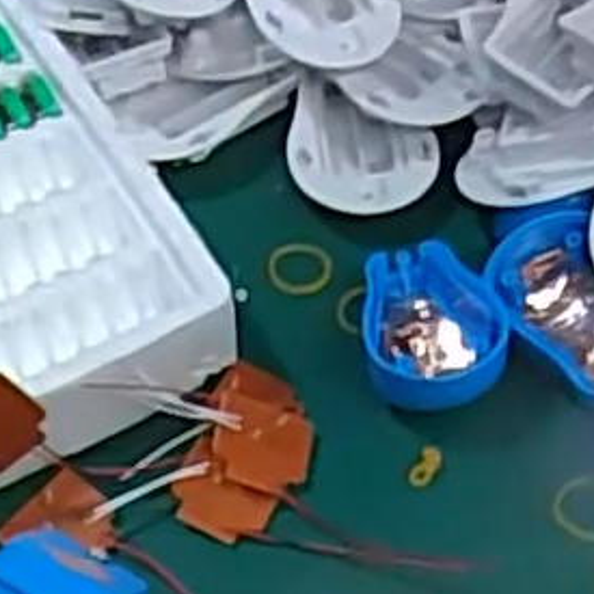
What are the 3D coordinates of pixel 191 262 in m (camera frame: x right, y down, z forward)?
(-0.034, -0.011, 0.457)

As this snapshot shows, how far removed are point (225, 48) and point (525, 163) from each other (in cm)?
12.2

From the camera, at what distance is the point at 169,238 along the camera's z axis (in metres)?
0.465

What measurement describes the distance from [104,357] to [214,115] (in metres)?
0.137

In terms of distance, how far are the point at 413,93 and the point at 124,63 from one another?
10.5cm

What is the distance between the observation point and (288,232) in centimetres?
51.0

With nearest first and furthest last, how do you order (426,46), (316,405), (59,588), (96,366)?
(59,588) < (96,366) < (316,405) < (426,46)

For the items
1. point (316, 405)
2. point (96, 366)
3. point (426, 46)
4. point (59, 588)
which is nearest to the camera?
point (59, 588)

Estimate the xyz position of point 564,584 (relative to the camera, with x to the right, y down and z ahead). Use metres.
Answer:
(0.081, 0.087, 0.425)

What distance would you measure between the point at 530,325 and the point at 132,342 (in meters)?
0.130

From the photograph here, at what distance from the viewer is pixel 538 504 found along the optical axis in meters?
0.442

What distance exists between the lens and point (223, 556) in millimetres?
433

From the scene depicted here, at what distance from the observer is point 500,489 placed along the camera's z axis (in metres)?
0.445

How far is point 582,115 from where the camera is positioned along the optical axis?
47.5cm

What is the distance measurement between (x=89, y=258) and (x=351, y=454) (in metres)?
0.108

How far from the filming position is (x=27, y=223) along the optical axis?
0.477 meters

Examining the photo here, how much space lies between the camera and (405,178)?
51.3 centimetres

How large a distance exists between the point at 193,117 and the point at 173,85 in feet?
0.047

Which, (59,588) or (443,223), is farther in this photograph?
(443,223)

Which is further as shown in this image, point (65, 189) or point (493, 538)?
point (65, 189)

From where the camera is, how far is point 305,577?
43.1 centimetres

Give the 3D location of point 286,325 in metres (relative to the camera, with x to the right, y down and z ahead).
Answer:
(-0.004, 0.010, 0.493)
